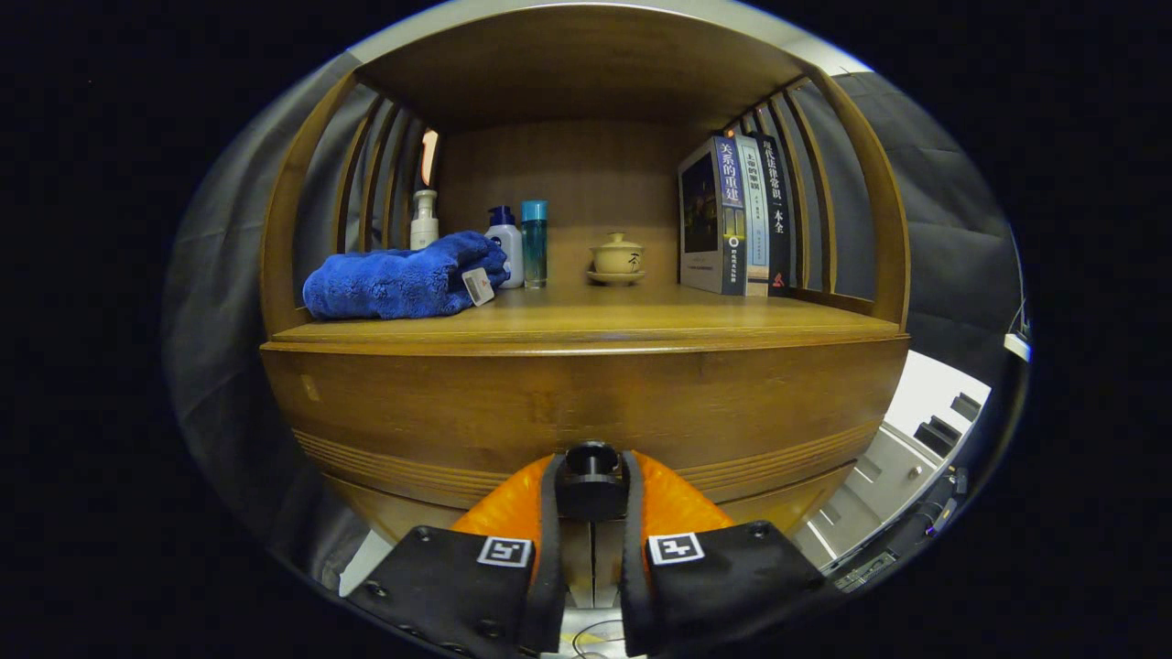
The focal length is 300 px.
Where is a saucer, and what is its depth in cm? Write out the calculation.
Location: (612, 277)
Endpoints: (590, 277), (640, 278)
Apparent span = sqrt((640 - 590)**2 + (278 - 277)**2) = 50 px
Real span ~ 7.6 cm
Distance from the camera = focal length * real span / apparent span = 300 * 7.6 / 50 = 45.6 cm
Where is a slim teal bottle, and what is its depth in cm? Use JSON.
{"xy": [531, 207], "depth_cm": 39.1}
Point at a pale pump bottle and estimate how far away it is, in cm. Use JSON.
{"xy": [502, 232], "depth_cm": 40.5}
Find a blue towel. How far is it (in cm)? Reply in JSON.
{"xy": [388, 282], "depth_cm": 18.2}
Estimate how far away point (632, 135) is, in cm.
43.3
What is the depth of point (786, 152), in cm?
26.1
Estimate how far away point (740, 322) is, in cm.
17.1
